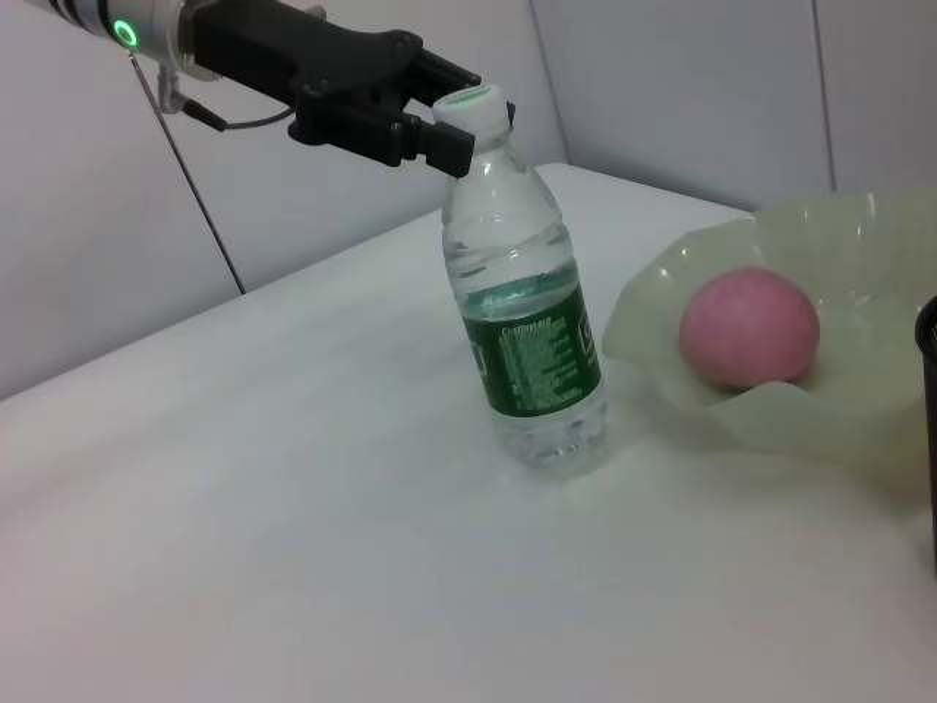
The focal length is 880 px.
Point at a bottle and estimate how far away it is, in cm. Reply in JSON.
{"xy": [513, 270], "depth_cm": 38.8}
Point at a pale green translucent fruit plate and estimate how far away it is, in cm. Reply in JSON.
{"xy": [860, 252], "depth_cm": 48.9}
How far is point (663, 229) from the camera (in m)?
0.676
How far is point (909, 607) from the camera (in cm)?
32.4
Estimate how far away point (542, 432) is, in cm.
42.2
